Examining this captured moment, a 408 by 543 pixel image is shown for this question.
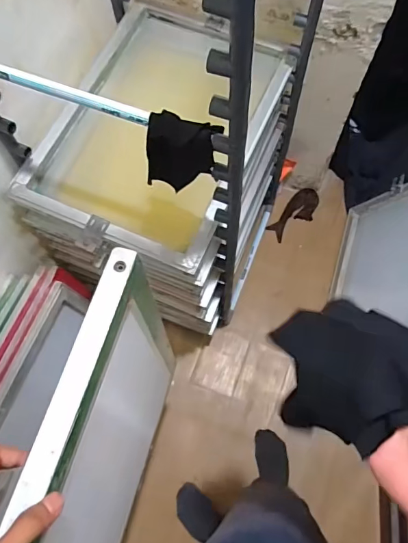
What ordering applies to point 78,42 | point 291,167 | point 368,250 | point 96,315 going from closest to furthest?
point 96,315 < point 78,42 < point 368,250 < point 291,167

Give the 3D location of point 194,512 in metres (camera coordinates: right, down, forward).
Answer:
(-0.031, 0.746, 1.300)

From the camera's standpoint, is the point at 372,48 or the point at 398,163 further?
the point at 398,163

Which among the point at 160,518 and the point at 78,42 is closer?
the point at 78,42

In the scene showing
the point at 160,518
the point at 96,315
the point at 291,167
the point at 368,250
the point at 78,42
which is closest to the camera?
the point at 96,315

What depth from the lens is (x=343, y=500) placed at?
4.211ft

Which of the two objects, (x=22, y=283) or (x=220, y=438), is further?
(x=220, y=438)

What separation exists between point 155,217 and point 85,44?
0.482 meters

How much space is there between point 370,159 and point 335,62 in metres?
0.574

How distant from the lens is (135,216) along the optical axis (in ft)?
3.437

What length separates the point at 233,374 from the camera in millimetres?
1473

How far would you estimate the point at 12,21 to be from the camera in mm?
831

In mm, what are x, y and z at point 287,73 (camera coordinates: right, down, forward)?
(210, -495, 1051)

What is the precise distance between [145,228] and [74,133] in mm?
282

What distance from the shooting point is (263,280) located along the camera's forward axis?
161.3 cm

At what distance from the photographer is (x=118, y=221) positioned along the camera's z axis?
1.058 meters

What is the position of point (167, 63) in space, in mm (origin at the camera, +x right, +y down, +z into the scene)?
(-99, -560, 1132)

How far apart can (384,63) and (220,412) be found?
4.361ft

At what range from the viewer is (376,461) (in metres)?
0.383

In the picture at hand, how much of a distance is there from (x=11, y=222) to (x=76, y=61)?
442 mm

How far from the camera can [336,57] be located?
1.141 m

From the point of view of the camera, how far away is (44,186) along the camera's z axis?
1.000 meters

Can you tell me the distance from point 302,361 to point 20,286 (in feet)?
3.008
